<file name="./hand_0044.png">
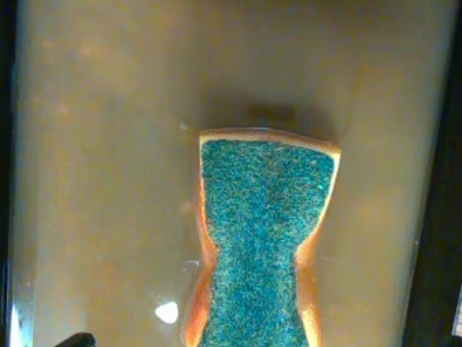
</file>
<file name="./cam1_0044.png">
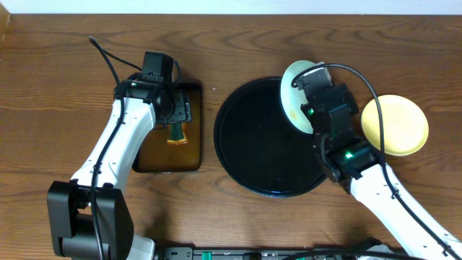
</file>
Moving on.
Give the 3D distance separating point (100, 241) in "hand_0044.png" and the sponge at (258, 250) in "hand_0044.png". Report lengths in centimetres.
~7.3 centimetres.

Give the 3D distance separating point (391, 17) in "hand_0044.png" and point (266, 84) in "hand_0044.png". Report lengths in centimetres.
~5.7 centimetres.

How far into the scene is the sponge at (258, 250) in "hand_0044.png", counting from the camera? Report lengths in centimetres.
~16.4 centimetres.

